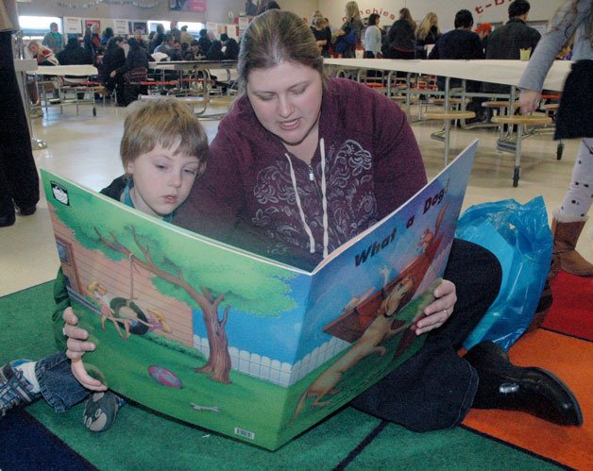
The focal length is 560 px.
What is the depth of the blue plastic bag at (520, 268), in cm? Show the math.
Edge pixels: (496, 200), (508, 349)
Actual size ≈ 35.4 cm
Size in pixels = sqrt((508 - 496)^2 + (349 - 200)^2) = 149 px
Distance from the camera = focal length * actual size / size in pixels = 560 * 35.4 / 149 = 133.0 cm
